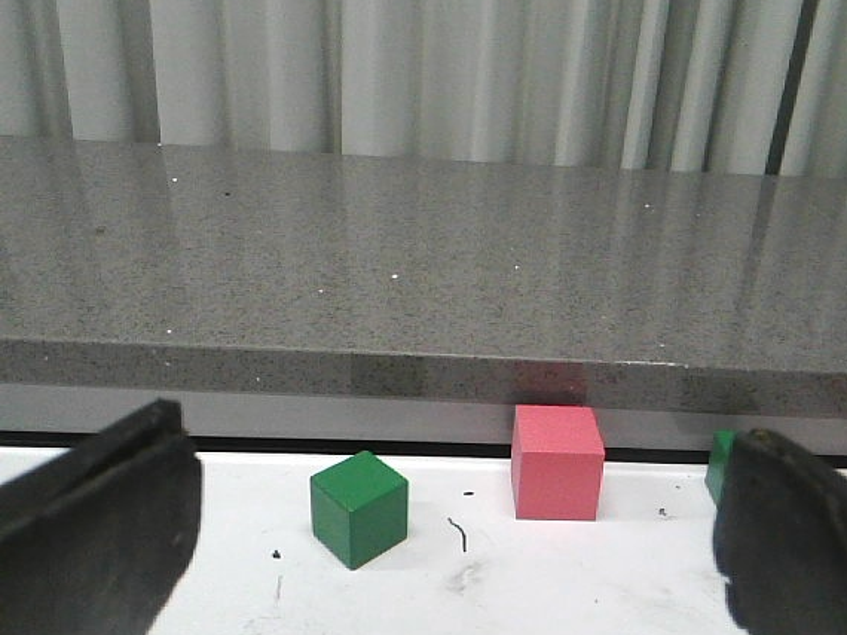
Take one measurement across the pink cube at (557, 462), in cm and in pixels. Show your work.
Real size ≈ 8.1 cm
Endpoints: (557, 406), (557, 518)
Size in pixels = 518 - 406 = 112 px
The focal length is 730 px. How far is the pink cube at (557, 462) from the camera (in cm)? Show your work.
Depth = focal length * real size / size in pixels = 730 * 8.1 / 112 = 52.8 cm
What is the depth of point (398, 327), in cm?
59.6
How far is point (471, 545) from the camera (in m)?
0.508
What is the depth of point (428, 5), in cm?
104.5
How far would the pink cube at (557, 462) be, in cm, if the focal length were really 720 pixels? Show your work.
Depth = focal length * real size / size in pixels = 720 * 8.1 / 112 = 52.1 cm
